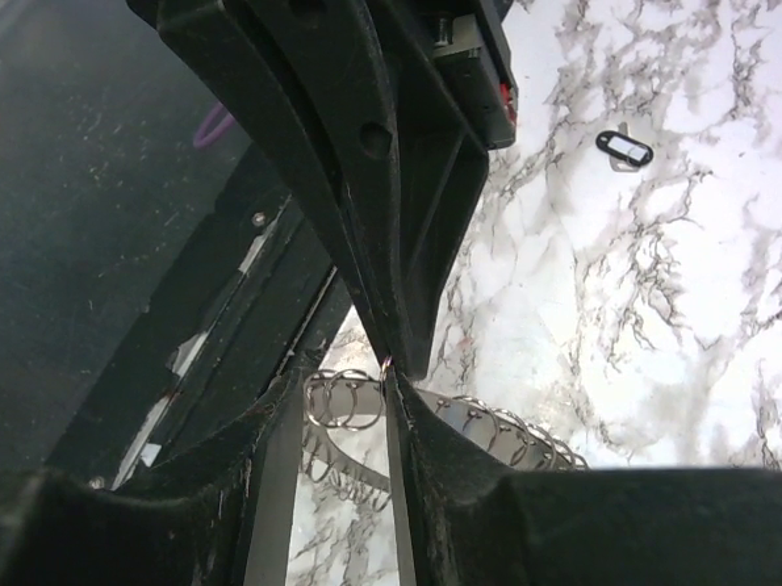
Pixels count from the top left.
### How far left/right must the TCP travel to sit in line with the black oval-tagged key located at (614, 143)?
That's 8.8in to the right.

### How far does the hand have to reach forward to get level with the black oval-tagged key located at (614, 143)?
I'd say 12.4in.

